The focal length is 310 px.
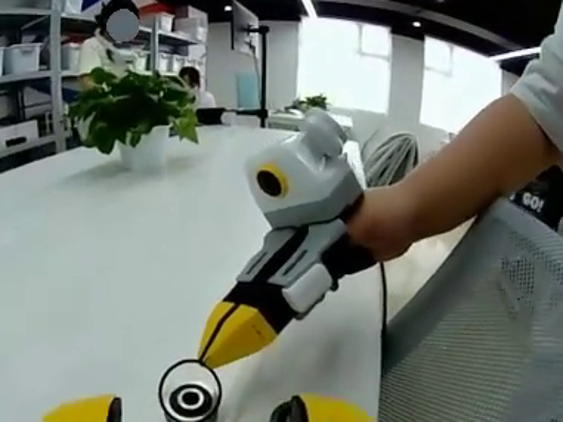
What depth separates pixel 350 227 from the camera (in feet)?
0.76

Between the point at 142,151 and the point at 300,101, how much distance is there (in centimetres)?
395.3

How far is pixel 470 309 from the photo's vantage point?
24.1 centimetres

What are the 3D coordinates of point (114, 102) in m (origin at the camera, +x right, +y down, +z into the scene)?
(-0.395, -0.285, 0.666)

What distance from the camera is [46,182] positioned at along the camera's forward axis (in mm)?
692

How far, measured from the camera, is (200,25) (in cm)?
396.3

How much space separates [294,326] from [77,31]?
3.42m

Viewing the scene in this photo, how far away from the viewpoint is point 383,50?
4.78 metres

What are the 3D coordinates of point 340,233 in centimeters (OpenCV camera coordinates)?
(4.1, 1.5, 21.4)

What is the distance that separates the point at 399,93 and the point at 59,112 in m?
4.97

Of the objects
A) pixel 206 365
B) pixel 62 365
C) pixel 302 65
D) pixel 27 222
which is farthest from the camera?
pixel 302 65

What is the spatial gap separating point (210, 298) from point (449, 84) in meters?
5.76

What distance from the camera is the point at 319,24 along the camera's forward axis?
16.037 ft

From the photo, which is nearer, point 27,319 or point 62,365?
point 62,365

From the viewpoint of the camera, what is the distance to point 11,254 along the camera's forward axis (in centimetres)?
34.7

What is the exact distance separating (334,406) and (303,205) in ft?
0.51

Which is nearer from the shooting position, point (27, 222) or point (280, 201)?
point (280, 201)

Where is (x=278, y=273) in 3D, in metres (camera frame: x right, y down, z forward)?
(-0.002, 0.042, 0.209)

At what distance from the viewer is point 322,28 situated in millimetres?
4904

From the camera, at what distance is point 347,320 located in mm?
327

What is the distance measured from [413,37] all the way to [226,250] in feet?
18.90

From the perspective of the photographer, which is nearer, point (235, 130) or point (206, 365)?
point (206, 365)

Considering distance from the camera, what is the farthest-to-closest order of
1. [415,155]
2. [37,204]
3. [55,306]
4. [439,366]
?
1. [415,155]
2. [37,204]
3. [55,306]
4. [439,366]
